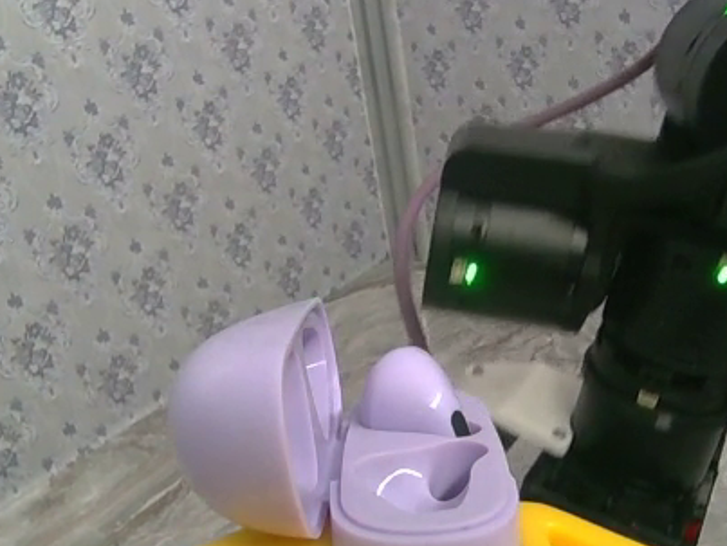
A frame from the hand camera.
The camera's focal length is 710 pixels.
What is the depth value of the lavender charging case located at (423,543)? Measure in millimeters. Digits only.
65
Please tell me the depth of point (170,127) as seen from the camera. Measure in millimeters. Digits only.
691
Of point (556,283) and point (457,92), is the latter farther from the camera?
Yes
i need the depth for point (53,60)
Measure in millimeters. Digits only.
600
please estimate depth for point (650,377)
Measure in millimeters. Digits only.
251
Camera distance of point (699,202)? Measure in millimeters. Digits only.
212
